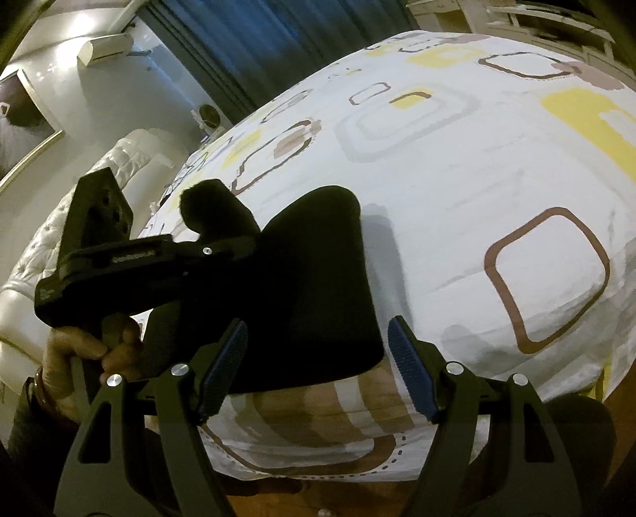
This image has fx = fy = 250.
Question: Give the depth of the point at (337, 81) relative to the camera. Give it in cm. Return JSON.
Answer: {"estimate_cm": 76.7}

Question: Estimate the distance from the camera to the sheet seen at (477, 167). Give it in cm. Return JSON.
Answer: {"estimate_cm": 20.9}

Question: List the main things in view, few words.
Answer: Bed, patterned sheet, black cloth item, grippers, hand, curtain, air conditioner, framed picture

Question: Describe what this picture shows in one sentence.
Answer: A tilted wrist-camera view of a bedroom, with a hand holding a black gripper device and a dark fabric item at the edge of a bed covered in a white patterned sheet.

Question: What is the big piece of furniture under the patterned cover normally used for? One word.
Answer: Sleeping

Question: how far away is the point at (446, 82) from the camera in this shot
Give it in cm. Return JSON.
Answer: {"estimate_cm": 35.5}

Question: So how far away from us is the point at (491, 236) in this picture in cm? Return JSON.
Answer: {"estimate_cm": 16.5}

